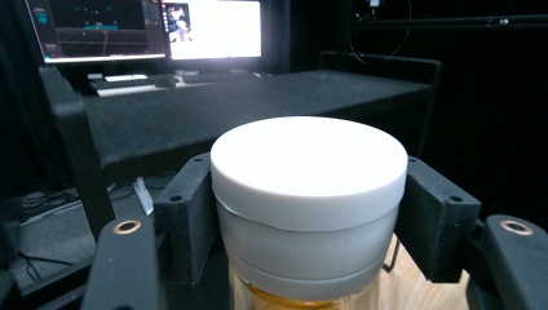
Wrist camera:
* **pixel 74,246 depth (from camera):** 1.50 meters
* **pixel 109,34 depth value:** 1.74 meters
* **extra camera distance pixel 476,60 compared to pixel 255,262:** 1.00 meters
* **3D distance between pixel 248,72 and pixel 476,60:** 1.59 meters
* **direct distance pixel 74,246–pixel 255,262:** 1.84 meters
